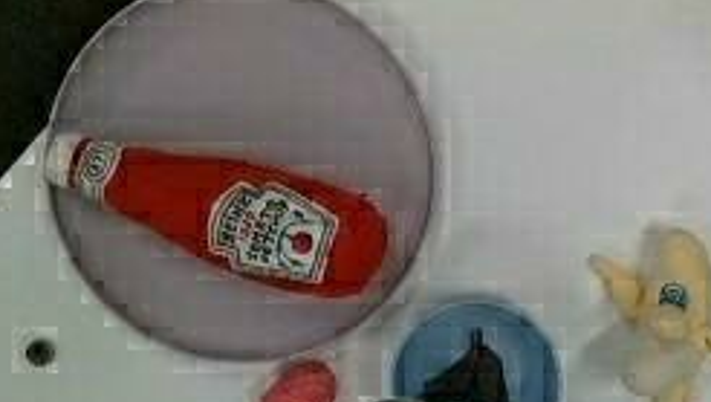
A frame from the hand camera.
Please report the distance between the lens and pixel column 166, row 137. No need to be exact. Tell me briefly.
Estimated at 62 centimetres.
Depth reading at the blue cup located at column 521, row 348? No need to be exact. Tell me briefly.
59 centimetres, roughly.
How far away from the viewer does the banana located at column 666, row 319 sit? No need to be exact. Tell me briefly.
Estimated at 58 centimetres.
how far away is pixel column 79, row 163 from the camera in this shot
No need to be exact. Tell me briefly.
59 centimetres, roughly.
Can you tell how far pixel column 677, row 331 is from the camera? No need to be exact. Tell me briefly.
Close to 58 centimetres.
Please report the distance between the lens and pixel column 492, row 334. No need to be exact. Tell me briefly.
It's 58 centimetres away.
the depth at pixel column 223, row 160? No need to be exact. Tell me briefly.
It's 59 centimetres away.
What's the camera depth reading for pixel column 180, row 365? No need to be exact. Tell me briefly.
The camera is 61 centimetres from pixel column 180, row 365.
